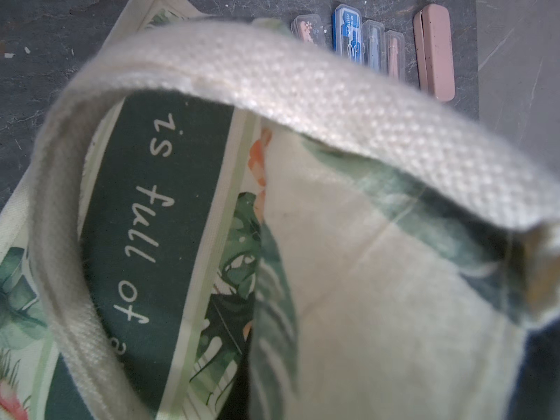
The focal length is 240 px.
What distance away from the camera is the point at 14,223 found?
0.201 meters

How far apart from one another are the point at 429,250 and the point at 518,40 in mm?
805

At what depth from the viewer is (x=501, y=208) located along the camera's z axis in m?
0.052

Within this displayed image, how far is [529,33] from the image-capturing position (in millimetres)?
541

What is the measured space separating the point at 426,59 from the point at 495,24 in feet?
1.028

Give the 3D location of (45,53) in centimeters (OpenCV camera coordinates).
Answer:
(-22.0, -13.7, 20.3)

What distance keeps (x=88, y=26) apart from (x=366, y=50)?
1.246ft

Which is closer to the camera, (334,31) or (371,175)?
(371,175)

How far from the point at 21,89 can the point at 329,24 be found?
14.95 inches

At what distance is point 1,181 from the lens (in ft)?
0.643

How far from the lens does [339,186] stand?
0.203 ft

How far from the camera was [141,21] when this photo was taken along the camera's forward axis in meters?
0.237

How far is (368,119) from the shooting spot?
53mm

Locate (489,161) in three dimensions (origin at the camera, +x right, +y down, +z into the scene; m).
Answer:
(0.043, -0.009, 0.050)

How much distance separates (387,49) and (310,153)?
46.1 centimetres

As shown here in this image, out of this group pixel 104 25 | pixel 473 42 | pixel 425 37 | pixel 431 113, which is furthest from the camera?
pixel 473 42

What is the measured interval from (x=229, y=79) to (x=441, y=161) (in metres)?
0.049

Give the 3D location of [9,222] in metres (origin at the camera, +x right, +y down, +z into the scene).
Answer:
(-0.245, 0.010, 0.199)

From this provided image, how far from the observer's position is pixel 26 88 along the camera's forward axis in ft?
0.651

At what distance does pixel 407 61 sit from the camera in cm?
44.1

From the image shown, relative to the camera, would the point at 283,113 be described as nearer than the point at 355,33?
Yes

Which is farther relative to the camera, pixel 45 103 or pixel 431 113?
pixel 45 103

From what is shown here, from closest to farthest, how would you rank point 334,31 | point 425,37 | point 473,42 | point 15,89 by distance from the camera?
point 15,89
point 334,31
point 425,37
point 473,42
